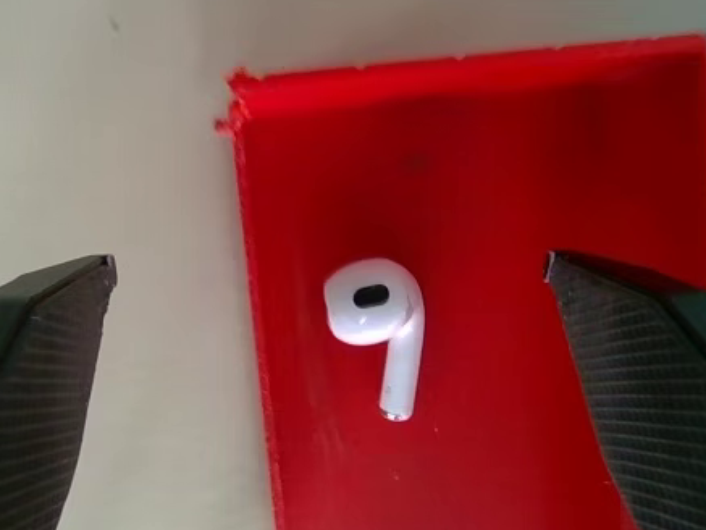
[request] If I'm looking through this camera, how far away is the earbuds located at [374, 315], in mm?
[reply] 130 millimetres
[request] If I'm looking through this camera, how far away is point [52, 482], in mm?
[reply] 75 millimetres
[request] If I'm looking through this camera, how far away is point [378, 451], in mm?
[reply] 147 millimetres
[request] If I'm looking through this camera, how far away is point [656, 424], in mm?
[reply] 78 millimetres
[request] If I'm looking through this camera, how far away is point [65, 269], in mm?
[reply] 87 millimetres
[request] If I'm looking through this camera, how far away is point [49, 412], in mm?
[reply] 74 millimetres
